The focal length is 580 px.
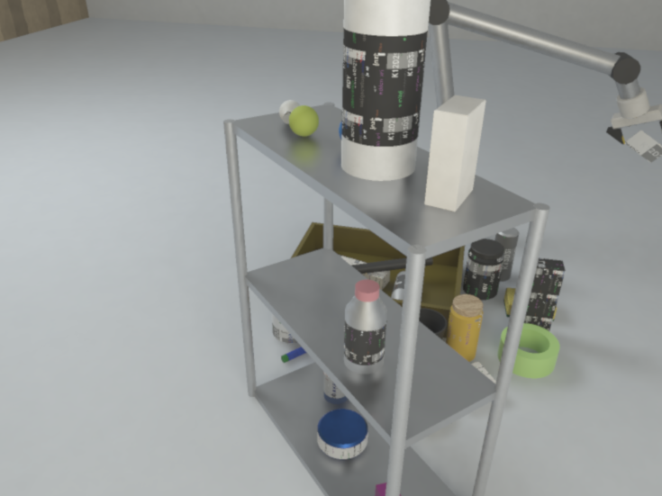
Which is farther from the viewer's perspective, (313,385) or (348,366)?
(313,385)

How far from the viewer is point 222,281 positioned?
1.414 meters

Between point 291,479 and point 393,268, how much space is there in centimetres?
59.7

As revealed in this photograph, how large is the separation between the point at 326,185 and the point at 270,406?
0.552 metres

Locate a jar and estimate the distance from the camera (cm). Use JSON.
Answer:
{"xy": [484, 268], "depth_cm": 130.3}

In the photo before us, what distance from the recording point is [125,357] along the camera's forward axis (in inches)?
46.20

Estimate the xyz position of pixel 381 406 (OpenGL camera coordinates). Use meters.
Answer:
(0.061, -0.193, -0.699)

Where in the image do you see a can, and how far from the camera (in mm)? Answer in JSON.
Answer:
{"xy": [342, 434], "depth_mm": 944}

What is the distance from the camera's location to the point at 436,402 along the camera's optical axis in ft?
2.312

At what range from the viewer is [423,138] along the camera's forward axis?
2303 mm

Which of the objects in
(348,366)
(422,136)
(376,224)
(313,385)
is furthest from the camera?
(422,136)

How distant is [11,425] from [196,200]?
0.916 m

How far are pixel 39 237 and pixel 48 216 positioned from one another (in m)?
0.125

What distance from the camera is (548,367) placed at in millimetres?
1123

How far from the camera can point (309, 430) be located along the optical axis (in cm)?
99.5

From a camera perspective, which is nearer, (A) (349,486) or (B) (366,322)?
(B) (366,322)

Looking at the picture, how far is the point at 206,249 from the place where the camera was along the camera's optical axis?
1542 millimetres

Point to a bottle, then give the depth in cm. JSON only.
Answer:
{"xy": [365, 329], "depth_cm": 71.0}

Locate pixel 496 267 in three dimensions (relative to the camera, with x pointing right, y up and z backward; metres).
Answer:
(0.377, -0.045, -1.305)

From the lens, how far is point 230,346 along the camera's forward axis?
120.6 cm
